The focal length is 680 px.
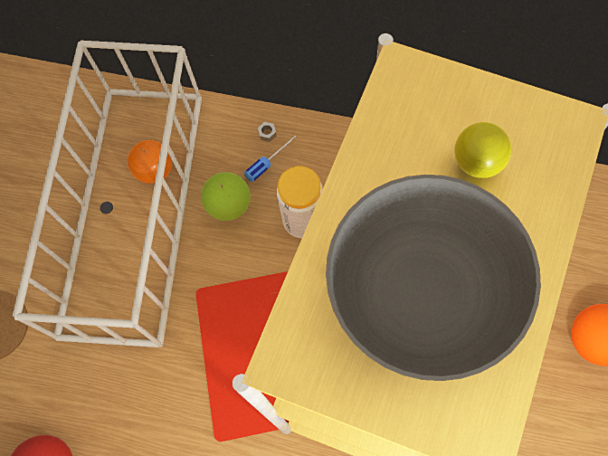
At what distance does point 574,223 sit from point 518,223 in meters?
0.084

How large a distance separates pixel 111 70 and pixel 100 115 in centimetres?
89.0

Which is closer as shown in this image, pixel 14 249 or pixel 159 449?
pixel 159 449

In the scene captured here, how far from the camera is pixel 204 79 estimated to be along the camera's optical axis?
186.7 centimetres

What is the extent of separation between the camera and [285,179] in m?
0.897

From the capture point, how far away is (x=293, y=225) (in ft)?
3.128

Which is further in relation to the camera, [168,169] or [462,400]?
[168,169]

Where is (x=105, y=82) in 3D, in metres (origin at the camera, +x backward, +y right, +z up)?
(-1.071, -0.308, 0.226)

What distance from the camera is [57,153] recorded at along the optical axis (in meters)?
0.917

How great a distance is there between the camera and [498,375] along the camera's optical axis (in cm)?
47.6

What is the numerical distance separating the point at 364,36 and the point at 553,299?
59.83 inches

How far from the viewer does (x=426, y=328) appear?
0.486 metres

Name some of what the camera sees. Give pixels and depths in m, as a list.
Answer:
- ball (482,149): 0.494 m
- screwdriver (261,166): 1.025 m
- bowl (432,277): 0.499 m

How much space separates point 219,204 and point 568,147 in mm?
543

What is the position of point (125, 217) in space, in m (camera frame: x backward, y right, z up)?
(-1.028, -0.266, 0.016)

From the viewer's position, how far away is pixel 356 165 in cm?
53.9

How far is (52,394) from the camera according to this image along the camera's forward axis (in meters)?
0.940

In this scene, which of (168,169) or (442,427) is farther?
(168,169)
